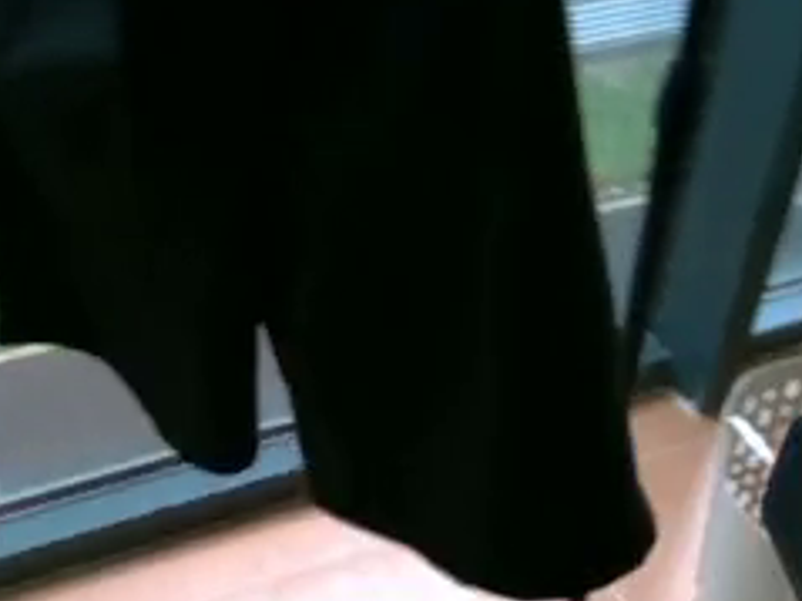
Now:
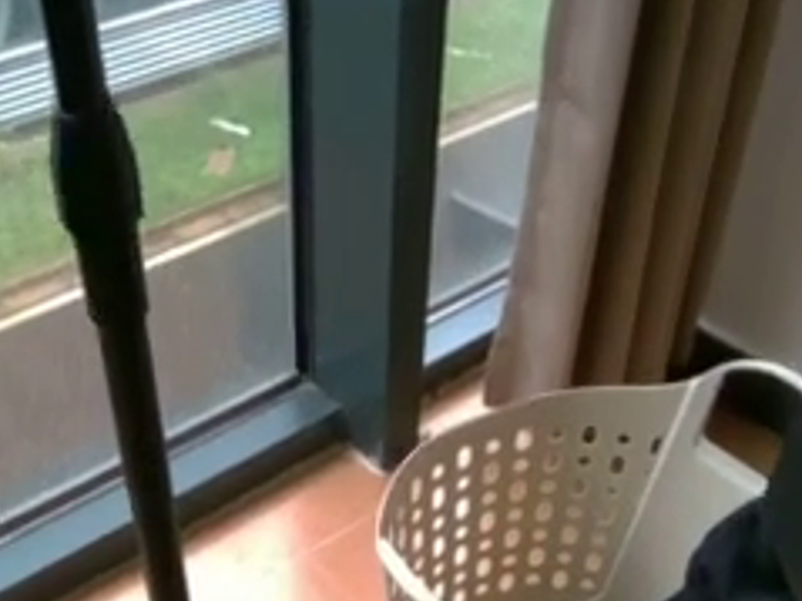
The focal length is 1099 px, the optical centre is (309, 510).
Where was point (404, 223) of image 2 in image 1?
[781, 216]
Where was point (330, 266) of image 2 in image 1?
[686, 244]
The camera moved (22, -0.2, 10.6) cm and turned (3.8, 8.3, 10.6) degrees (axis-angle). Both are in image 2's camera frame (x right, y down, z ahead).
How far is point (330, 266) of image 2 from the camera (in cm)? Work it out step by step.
Match in image 1: (686, 244)
Lens distortion: small
Without the rotation = (686, 244) rotated by (-3.8, -8.3, -10.6) degrees = (467, 280)
Shift in x = 467 − 330 = 137 px
Pixels from centre = 467 − 309 = 158 px
Depth = (focal length × move right − pixels from centre × move ahead) / shift = (1099 × 22 − 158 × 10.6) / 137 = (24178 − 1674.8) / 137 = 22503.2 / 137 = 164.3 cm
